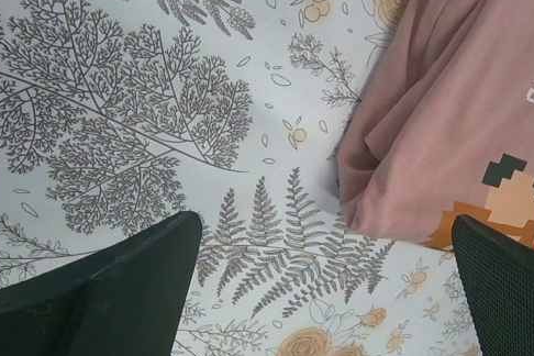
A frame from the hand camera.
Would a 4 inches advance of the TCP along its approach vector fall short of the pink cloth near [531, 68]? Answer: Yes
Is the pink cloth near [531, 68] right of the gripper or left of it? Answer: That's right.
